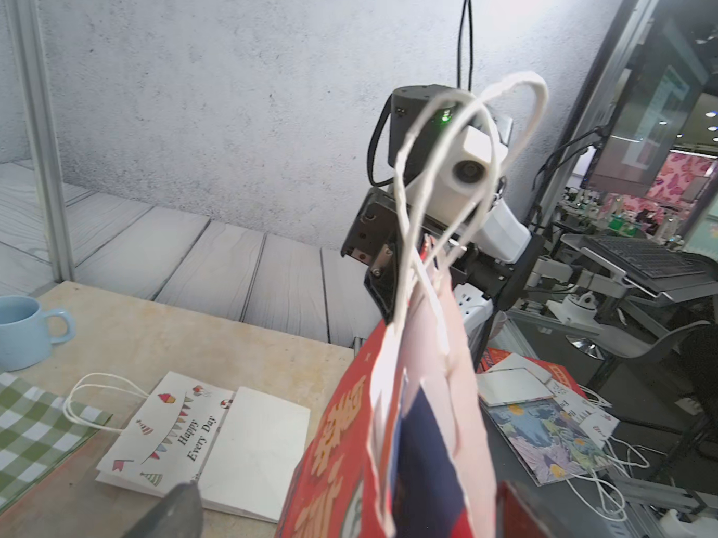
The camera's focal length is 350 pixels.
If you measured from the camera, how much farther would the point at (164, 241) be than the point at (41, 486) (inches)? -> 14.5 inches
